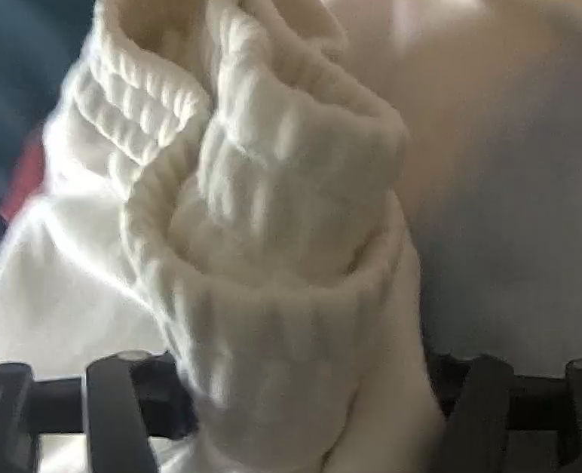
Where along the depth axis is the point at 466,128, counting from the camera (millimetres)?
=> 173
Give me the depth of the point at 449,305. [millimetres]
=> 157
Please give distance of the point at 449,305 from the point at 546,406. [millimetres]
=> 72
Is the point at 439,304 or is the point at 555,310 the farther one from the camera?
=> point at 439,304
